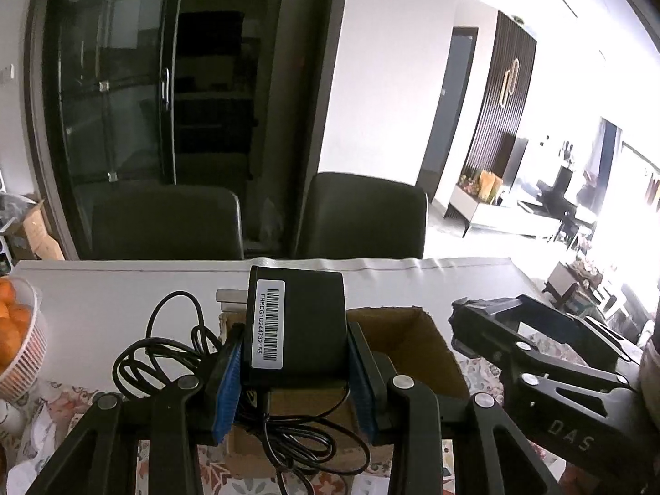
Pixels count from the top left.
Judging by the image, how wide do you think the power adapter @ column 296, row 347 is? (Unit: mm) 39 mm
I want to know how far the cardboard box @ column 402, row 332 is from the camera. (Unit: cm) 32.2 cm
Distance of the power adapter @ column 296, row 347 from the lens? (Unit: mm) 103 mm
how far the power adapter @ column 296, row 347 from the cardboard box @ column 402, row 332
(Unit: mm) 263 mm
